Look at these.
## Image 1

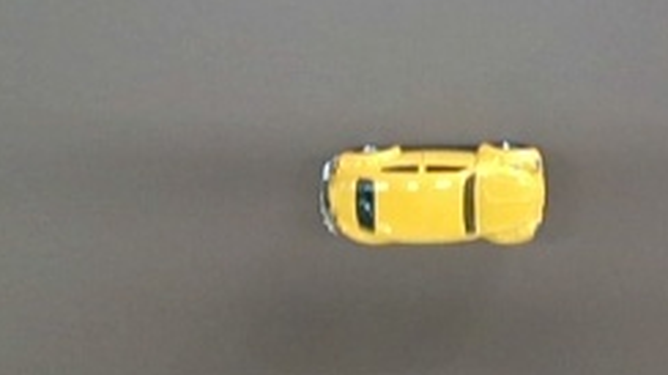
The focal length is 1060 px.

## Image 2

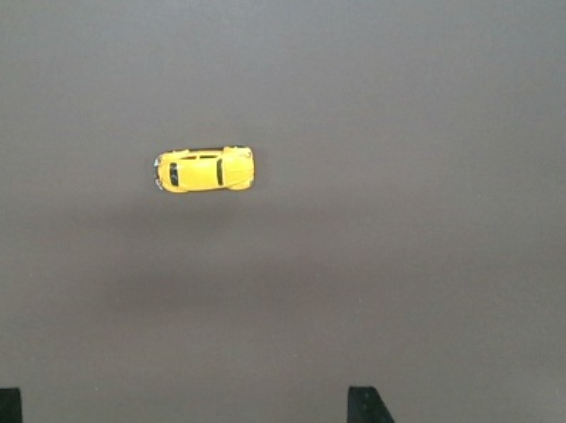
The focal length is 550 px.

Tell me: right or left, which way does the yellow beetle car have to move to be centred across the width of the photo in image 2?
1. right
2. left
1. right
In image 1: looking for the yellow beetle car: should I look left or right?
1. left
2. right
2. right
